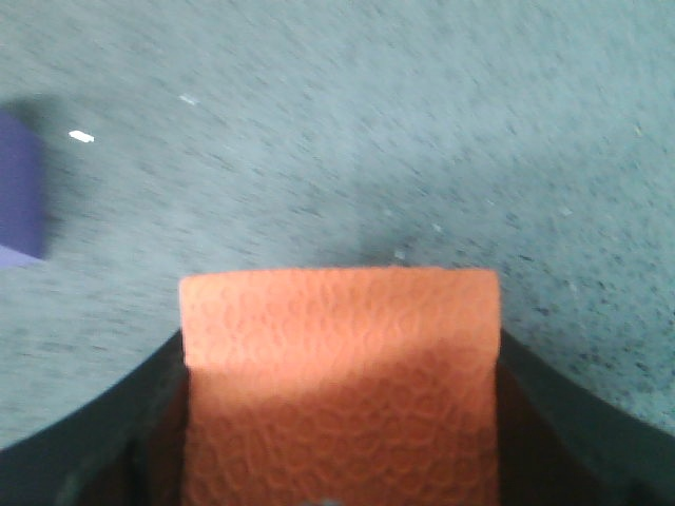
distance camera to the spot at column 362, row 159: 23.1 centimeters
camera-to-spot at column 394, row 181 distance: 22.7 centimeters
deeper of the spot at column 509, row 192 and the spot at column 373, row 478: the spot at column 509, row 192
